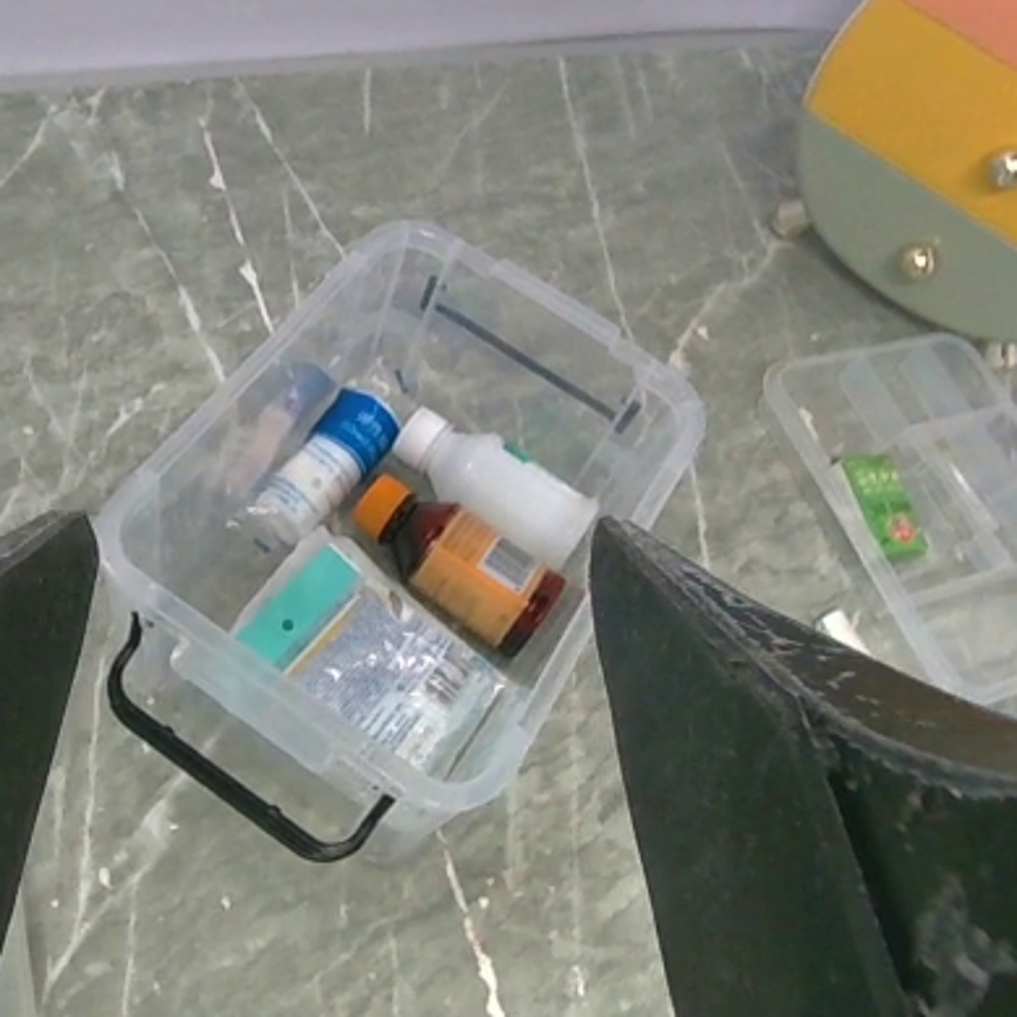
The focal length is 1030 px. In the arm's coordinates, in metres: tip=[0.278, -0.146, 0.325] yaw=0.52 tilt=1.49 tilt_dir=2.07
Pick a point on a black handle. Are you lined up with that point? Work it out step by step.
Black handle: at (267, 816)
Where the gripper would land if lowered vertically: (222, 914)
Offset right in the image ≈ 0.009 m
Offset up in the image ≈ 0.020 m
Image right, in the arm's axes = (cos(yaw), sin(yaw)) = (cos(0.52), sin(0.52)) = (0.868, 0.497)
Image up, in the arm's axes = (-sin(yaw), cos(yaw)) = (-0.497, 0.868)
Move = offset right × image right + offset up × image up = 0.009 × (0.868, 0.497) + 0.020 × (-0.497, 0.868) = (-0.002, 0.022) m
Target = tip + move = (0.278, -0.146) + (-0.002, 0.022) = (0.276, -0.124) m
Length of the move = √((-0.002)² + 0.022²) = 0.022 m
Lined up (within 0.02 m)? 0.022 ≥ 0.02, so no
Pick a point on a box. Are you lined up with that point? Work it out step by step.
Box: at (419, 317)
Where the gripper would land if lowered vertically: (222, 914)
Offset right in the image ≈ 0.065 m
Offset up in the image ≈ 0.256 m
Image right, in the arm's axes = (cos(yaw), sin(yaw)) = (cos(0.52), sin(0.52)) = (0.868, 0.497)
Image up, in the arm's axes = (-sin(yaw), cos(yaw)) = (-0.497, 0.868)
Move = offset right × image right + offset up × image up = 0.065 × (0.868, 0.497) + 0.256 × (-0.497, 0.868) = (-0.071, 0.255) m
Target = tip + move = (0.278, -0.146) + (-0.071, 0.255) = (0.207, 0.109) m
Length of the move = √((-0.071)² + 0.255²) = 0.265 m
Lined up (within 0.02 m)? 0.265 ≥ 0.02, so no
